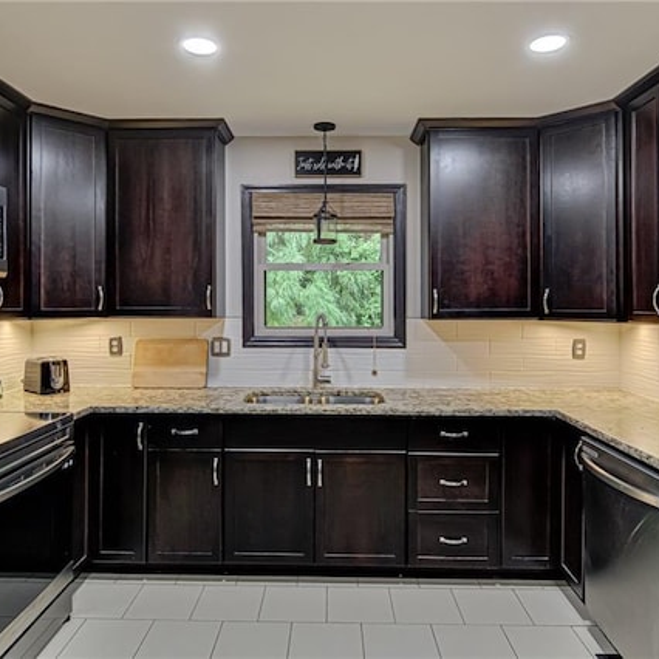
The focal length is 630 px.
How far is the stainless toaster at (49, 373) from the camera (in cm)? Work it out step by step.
Opposite edges: (22, 378), (69, 378)
Physical size ≈ 25.0 cm
Apparent size = 69 − 22 = 47 px
Depth = focal length × physical size ÷ apparent size = 630 × 25.0 ÷ 47 = 335.1 cm
